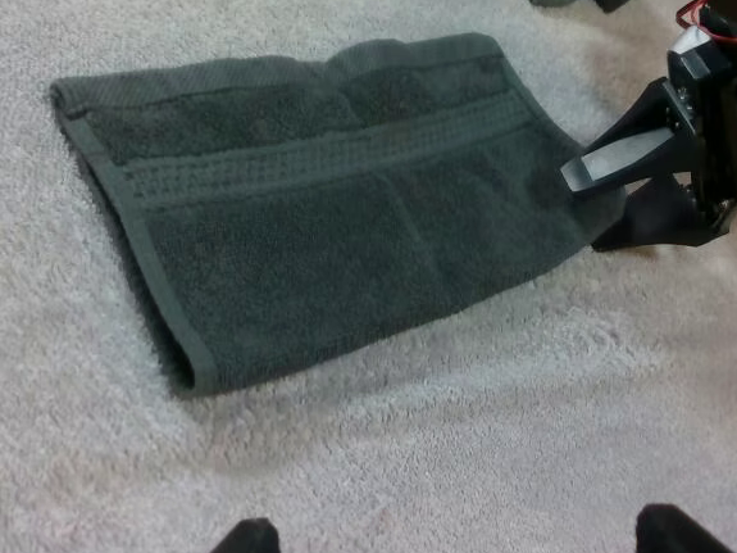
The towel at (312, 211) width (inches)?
5.4
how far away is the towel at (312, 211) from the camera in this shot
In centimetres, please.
34.3
